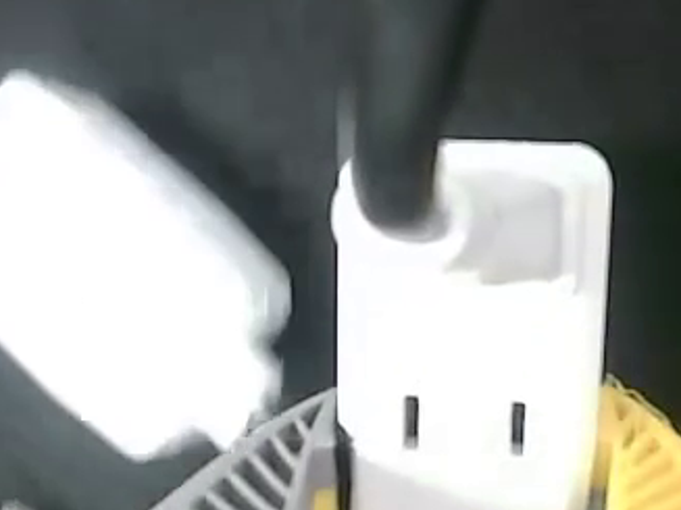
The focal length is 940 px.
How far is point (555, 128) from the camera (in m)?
0.129
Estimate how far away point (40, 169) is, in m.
0.140
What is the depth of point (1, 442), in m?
0.148
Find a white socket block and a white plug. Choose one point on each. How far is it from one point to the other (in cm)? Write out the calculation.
White socket block: at (469, 323), depth ≈ 10.6 cm
White plug: at (88, 255), depth ≈ 13.8 cm
Offset in the image plane ≈ 5.5 cm
Depth offset = 13.8 - 10.6 = 3.2 cm
Total distance = sqrt(offset in the image plane^2 + depth offset^2) = sqrt(5.5^2 + 3.2^2) = 6.4 cm
